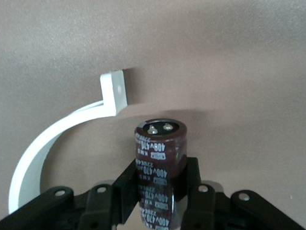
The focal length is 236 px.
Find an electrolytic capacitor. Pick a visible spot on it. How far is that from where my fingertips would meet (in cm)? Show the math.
Where the fingertips would meet: pixel (163, 178), depth ≈ 16.4 cm
Electrolytic capacitor: pixel (160, 166), depth ≈ 12.4 cm
Forward = object depth - fingertip depth = 12.4 - 16.4 = -4.0 cm
Right of the fingertips ≈ 0.1 cm
Down from the fingertips ≈ -2.2 cm
Straight-line distance = √(forward² + right² + down²) = √((-4.0)² + 0.1² + (-2.2)²) = 4.6 cm
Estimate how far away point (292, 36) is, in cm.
15.3
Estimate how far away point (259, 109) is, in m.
0.164
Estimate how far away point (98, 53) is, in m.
0.157
